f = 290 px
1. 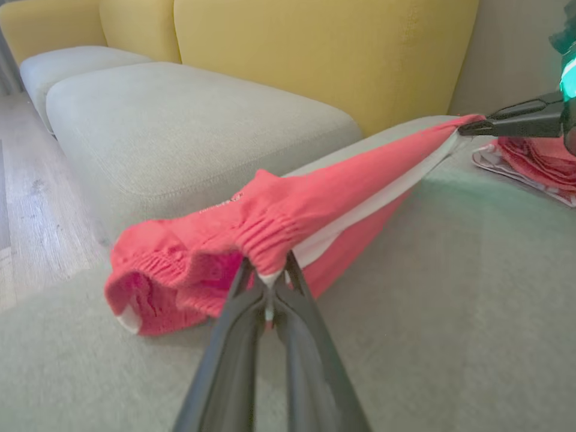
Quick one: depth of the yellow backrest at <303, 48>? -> around 81.1 centimetres
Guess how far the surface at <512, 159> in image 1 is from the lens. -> around 35.2 centimetres
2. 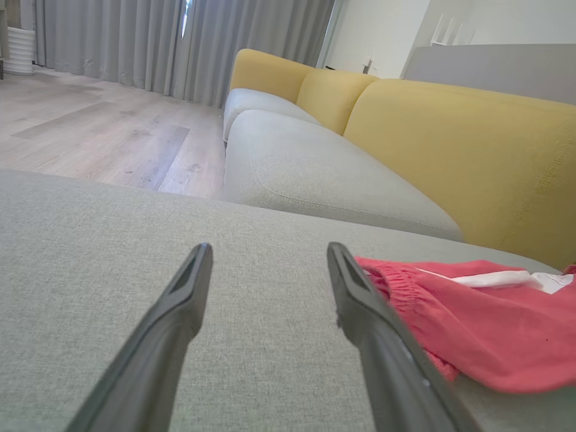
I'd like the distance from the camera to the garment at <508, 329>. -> around 23.8 centimetres
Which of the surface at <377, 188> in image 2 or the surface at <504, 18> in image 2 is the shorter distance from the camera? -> the surface at <377, 188> in image 2
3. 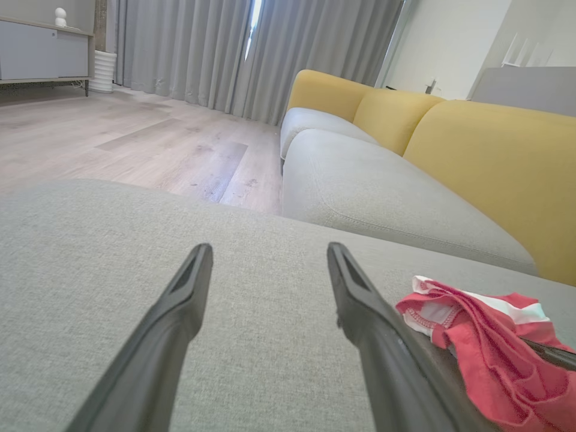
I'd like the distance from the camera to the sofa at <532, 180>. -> around 84.9 centimetres
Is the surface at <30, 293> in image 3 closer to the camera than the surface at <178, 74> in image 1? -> yes
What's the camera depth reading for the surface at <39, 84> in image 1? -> around 120.7 centimetres
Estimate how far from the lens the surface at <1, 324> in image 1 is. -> around 21.2 centimetres
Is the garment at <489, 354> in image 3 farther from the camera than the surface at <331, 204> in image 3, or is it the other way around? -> the surface at <331, 204> in image 3
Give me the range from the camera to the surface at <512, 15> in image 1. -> around 71.7 centimetres
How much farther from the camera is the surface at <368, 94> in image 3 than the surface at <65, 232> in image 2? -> 228.9 centimetres
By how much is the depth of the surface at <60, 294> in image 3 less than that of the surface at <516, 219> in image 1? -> 10.5 centimetres
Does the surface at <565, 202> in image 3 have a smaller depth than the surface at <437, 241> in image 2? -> no
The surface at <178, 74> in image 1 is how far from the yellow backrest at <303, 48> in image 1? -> around 46.6 centimetres
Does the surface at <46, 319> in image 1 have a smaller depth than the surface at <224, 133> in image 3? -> yes
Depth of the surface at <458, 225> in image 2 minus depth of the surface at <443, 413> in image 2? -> around 77.9 centimetres
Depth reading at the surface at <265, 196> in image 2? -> around 61.3 centimetres
